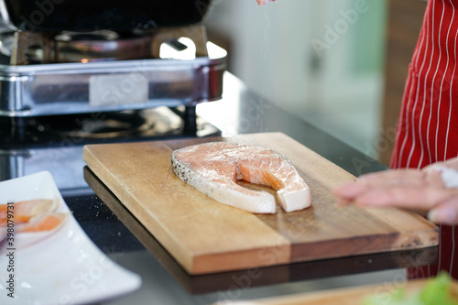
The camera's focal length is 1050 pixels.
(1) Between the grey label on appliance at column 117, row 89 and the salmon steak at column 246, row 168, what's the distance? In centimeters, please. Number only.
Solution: 32
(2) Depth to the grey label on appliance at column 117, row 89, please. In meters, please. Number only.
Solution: 1.37
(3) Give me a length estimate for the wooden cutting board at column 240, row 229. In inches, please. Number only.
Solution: 14
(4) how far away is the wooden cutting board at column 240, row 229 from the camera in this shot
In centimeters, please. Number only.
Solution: 100
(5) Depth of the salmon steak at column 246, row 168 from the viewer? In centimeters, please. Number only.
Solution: 112
